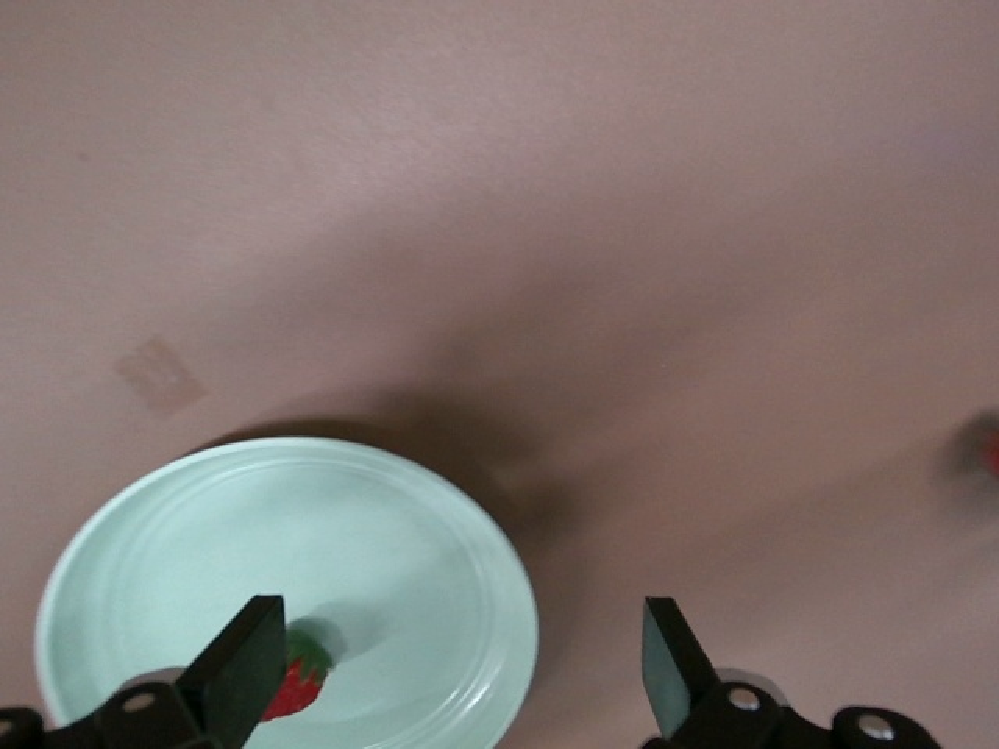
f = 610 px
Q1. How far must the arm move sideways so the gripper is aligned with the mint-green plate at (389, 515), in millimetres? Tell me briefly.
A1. Something like 40 millimeters to the left.

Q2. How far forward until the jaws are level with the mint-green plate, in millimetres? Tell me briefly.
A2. 98 millimeters more.

